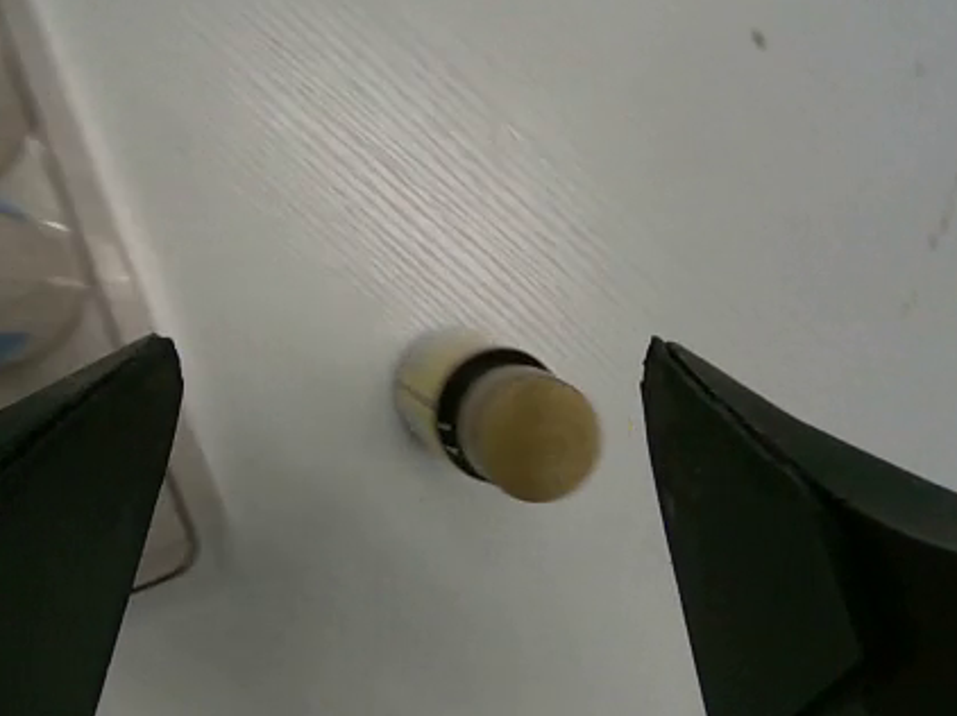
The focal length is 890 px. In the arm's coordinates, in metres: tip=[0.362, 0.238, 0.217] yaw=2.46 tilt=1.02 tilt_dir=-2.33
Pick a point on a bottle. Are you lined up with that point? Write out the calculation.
Bottle: at (506, 424)
Spot straight below the gripper: (368, 371)
Offset right in the image ≈ 0.026 m
Offset up in the image ≈ -0.013 m
Image right, in the arm's axes = (cos(yaw), sin(yaw)) = (cos(2.46), sin(2.46)) = (-0.777, 0.630)
Image up, in the arm's axes = (-sin(yaw), cos(yaw)) = (-0.630, -0.777)
Move = offset right × image right + offset up × image up = 0.026 × (-0.777, 0.630) + (-0.013) × (-0.630, -0.777) = (-0.012, 0.026) m
Target = tip + move = (0.362, 0.238) + (-0.012, 0.026) = (0.350, 0.264) m
Distance to move = √((-0.012)² + 0.026²) = 0.029 m
Lined up (within 0.02 m)? 0.029 ≥ 0.02, so no
